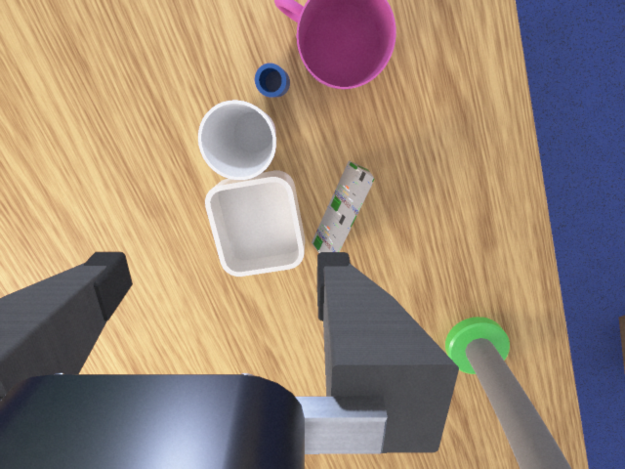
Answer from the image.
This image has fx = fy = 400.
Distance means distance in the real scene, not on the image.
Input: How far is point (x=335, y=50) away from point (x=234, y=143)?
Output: 16.5 centimeters
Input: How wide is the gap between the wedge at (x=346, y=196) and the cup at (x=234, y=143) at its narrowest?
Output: 9.8 centimeters
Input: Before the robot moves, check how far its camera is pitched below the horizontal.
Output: 71°
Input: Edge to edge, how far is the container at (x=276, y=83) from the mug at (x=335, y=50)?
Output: 2.3 centimeters
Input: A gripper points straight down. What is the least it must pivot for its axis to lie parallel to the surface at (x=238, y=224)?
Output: 90°
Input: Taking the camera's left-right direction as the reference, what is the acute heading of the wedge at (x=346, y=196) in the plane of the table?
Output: 67°
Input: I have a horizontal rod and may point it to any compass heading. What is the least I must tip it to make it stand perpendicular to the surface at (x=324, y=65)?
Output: 90°
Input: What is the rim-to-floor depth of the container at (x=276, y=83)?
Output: 5.4 centimeters
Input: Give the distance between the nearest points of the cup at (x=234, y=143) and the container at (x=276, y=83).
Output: 1.5 centimeters
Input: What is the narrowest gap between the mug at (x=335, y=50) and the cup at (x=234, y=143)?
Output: 6.1 centimeters
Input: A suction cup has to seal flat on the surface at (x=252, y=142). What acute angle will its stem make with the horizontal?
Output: 90°
